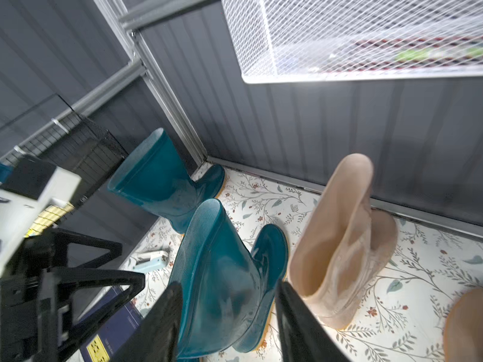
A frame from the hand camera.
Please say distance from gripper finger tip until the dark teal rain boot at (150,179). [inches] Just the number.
15.6
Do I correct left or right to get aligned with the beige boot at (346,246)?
right
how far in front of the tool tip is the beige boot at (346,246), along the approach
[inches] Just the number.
3.6
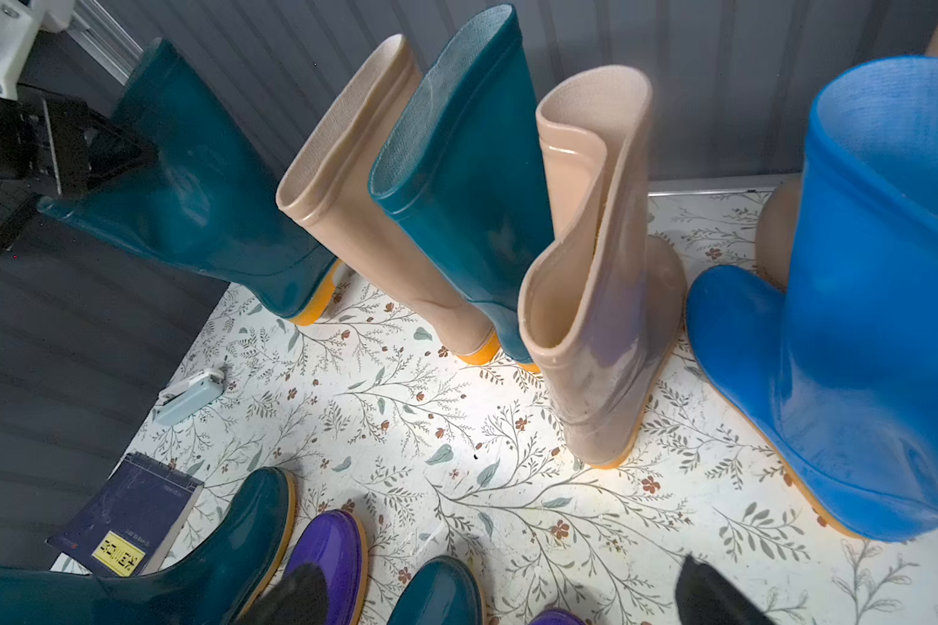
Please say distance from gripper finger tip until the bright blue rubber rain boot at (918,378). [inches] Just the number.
7.0
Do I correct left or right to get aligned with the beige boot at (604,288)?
right
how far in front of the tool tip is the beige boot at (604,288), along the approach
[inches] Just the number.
4.0
